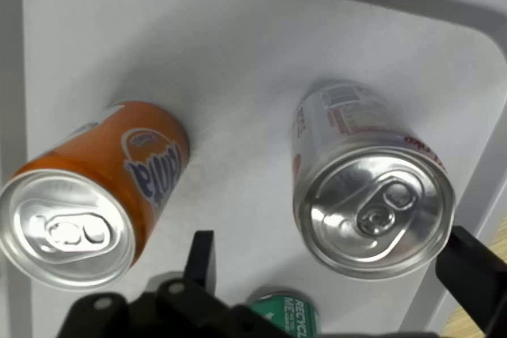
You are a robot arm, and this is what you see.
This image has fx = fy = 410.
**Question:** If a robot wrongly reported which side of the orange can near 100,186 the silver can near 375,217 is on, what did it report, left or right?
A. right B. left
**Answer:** B

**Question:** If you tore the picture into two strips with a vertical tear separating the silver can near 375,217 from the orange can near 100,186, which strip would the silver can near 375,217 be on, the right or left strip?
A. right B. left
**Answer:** A

